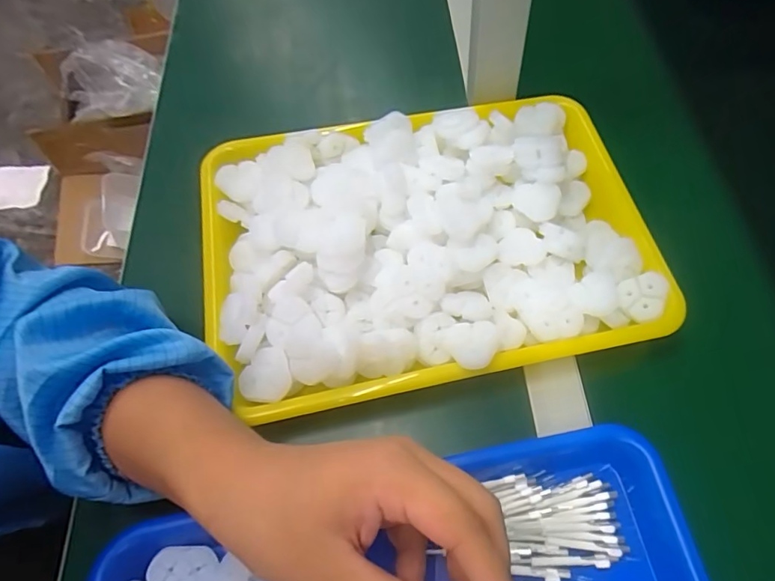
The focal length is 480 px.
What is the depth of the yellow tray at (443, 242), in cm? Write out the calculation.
Edge pixels: (203, 328), (650, 232)
Actual span ~ 35.0 cm
Span in pixels = sqrt((650 - 203)**2 + (328 - 232)**2) = 457 px
Distance from the camera = focal length * actual span / span in pixels = 480 * 35.0 / 457 = 36.8 cm
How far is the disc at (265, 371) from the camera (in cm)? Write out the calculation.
Edge pixels: (266, 346), (266, 403)
Actual span ~ 3.7 cm
Span in pixels = 403 - 346 = 57 px
Distance from the camera = focal length * actual span / span in pixels = 480 * 3.7 / 57 = 31.2 cm
